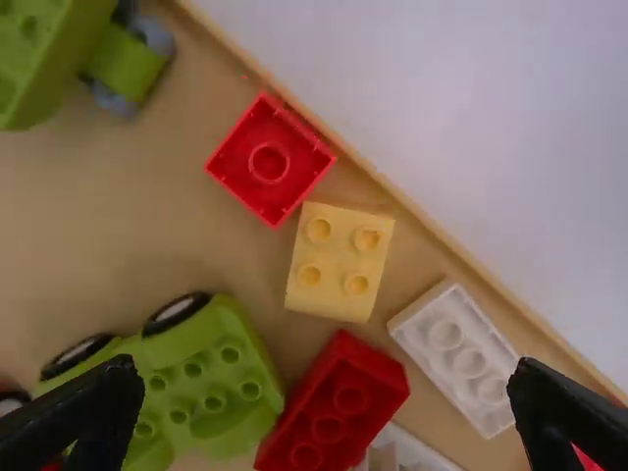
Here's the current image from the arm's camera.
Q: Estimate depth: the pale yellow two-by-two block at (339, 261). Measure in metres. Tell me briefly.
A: The range from the camera to the pale yellow two-by-two block at (339, 261) is 0.132 m.
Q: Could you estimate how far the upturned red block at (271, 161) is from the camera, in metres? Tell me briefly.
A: The upturned red block at (271, 161) is at a depth of 0.125 m.
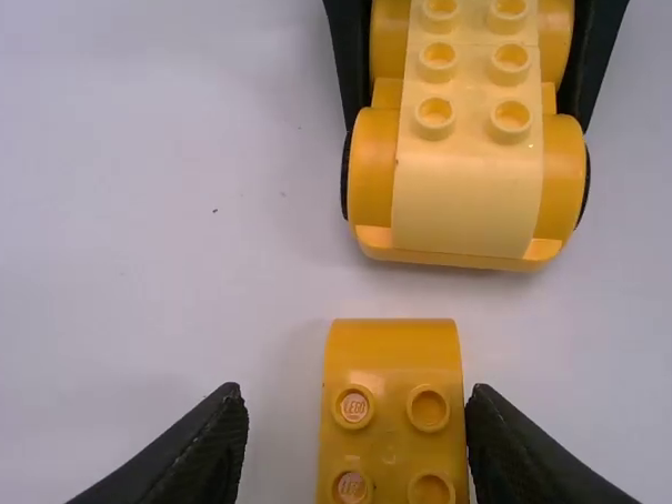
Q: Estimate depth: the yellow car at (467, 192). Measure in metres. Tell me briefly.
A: The range from the camera to the yellow car at (467, 192) is 0.099 m.
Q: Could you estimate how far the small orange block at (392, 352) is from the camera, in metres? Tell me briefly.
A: The small orange block at (392, 352) is at a depth of 0.094 m.
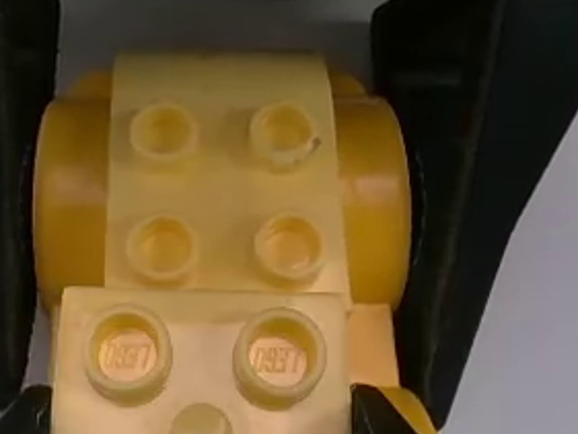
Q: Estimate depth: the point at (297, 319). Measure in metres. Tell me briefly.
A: The range from the camera to the point at (297, 319) is 0.091 m.
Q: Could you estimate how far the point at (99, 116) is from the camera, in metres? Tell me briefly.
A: The point at (99, 116) is at a depth of 0.116 m.
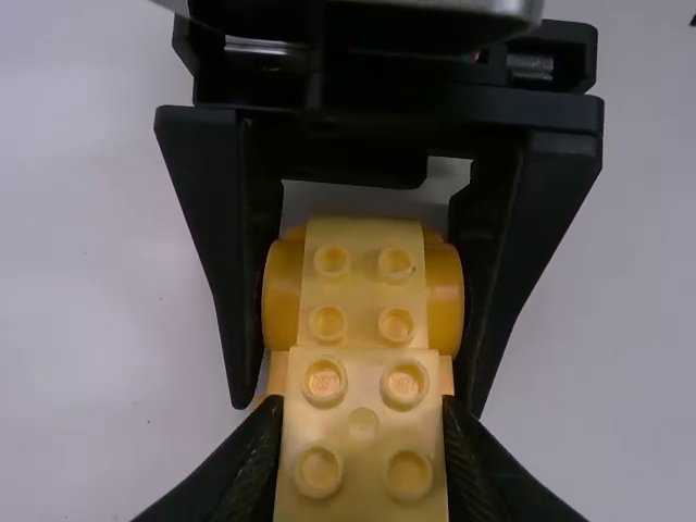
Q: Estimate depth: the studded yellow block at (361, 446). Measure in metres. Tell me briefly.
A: The range from the camera to the studded yellow block at (361, 446) is 0.083 m.
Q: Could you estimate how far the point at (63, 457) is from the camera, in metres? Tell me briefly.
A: The point at (63, 457) is at a depth of 0.127 m.
